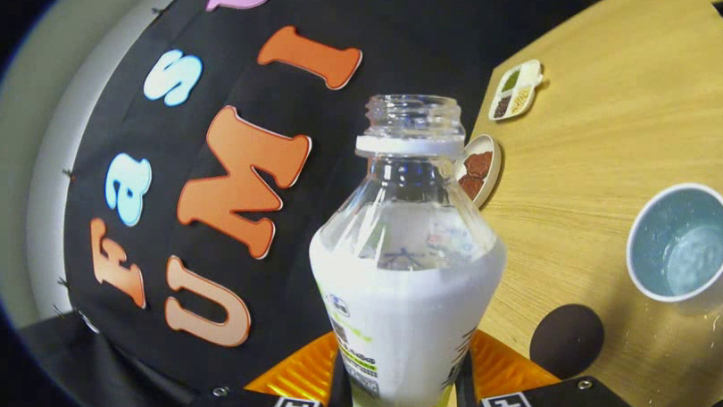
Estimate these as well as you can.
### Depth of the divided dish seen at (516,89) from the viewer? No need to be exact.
57 centimeters

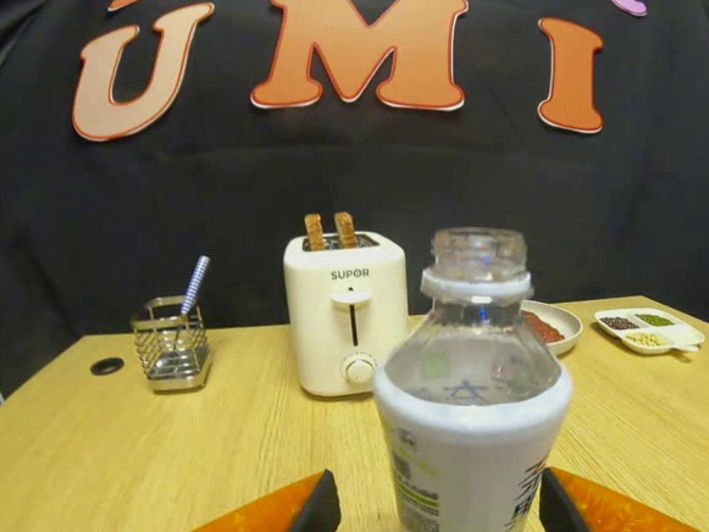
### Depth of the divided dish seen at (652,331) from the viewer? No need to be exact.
47 centimeters

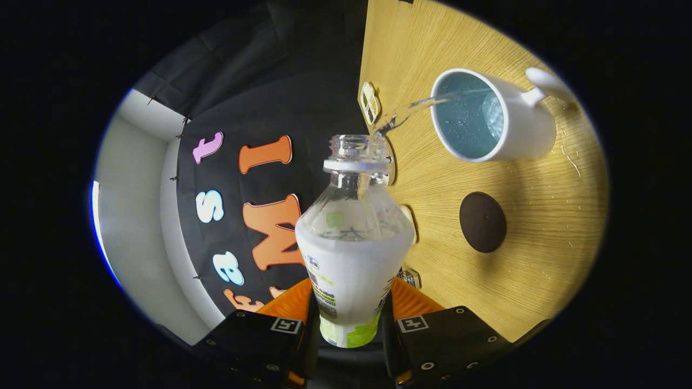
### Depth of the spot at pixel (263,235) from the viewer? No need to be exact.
75 centimeters

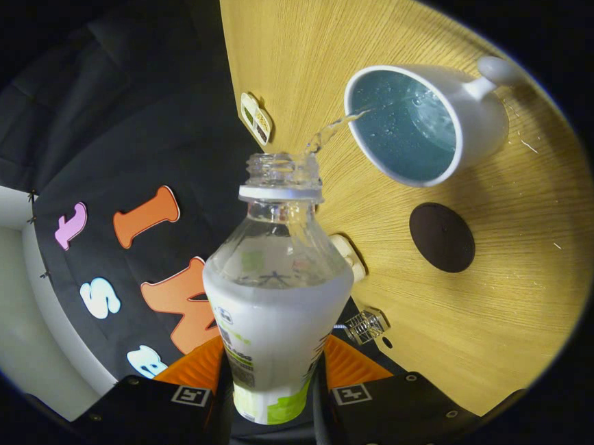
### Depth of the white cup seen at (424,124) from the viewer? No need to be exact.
20 centimeters

